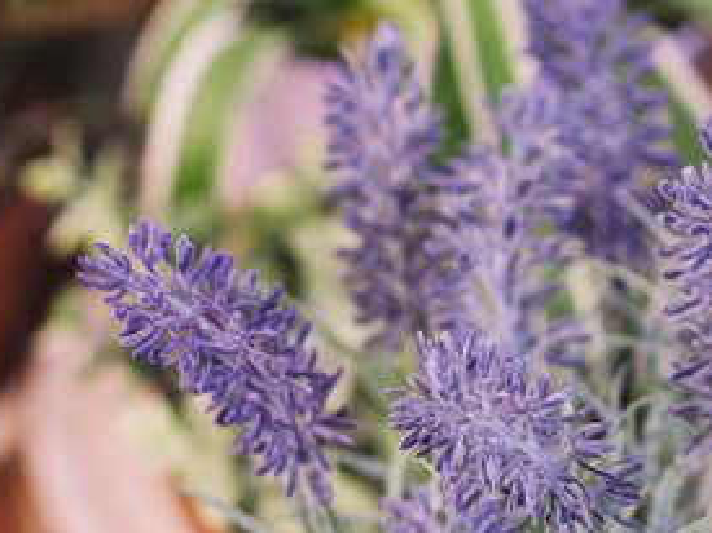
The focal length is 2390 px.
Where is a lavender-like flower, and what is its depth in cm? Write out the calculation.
Location: (384, 182)
Edges: (376, 29), (392, 345)
Size in the image = √((392 - 376)² + (345 - 29)²) = 316 px
Actual size ≈ 6.9 cm
Depth = focal length × actual size / size in the image = 2390 × 6.9 / 316 = 52.2 cm
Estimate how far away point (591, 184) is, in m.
0.531
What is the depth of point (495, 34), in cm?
67.9
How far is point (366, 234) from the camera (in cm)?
52.4
